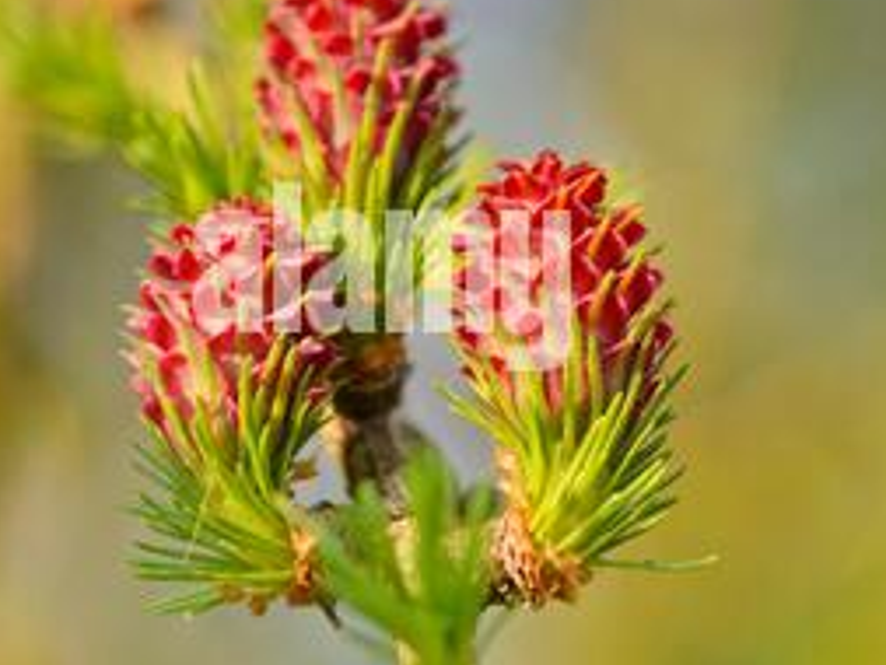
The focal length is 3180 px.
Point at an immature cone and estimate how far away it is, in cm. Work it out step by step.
Pixel: (565, 369)
Endpoints: (548, 152), (576, 593)
Size in the image = √((576 - 548)² + (593 - 152)²) = 442 px
Actual size ≈ 2.4 cm
Distance = focal length × actual size / size in the image = 3180 × 2.4 / 442 = 17.3 cm
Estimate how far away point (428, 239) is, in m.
0.186
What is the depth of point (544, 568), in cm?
17.6
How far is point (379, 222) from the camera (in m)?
0.187
